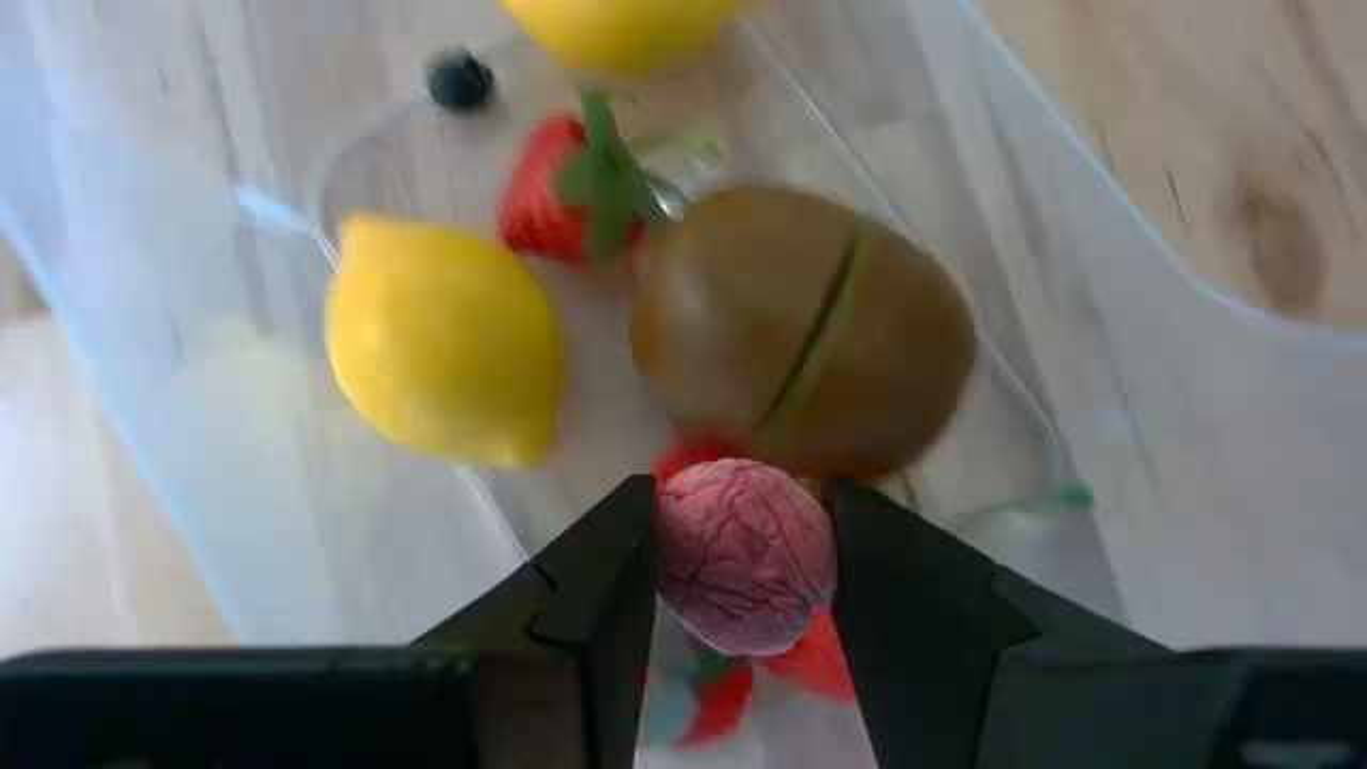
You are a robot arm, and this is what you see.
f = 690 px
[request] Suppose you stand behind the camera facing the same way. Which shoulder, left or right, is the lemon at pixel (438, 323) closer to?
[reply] Left.
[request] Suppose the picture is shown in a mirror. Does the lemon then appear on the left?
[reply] No.
